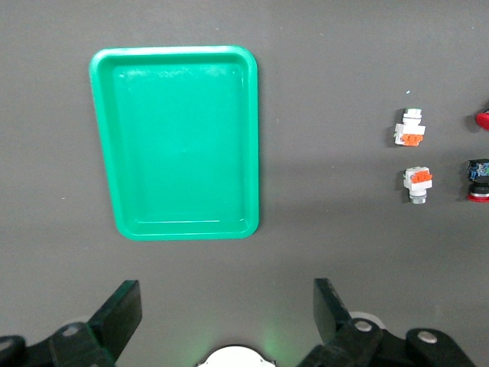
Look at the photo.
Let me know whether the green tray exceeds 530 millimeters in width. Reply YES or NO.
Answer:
NO.
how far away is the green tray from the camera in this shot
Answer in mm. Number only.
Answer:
508
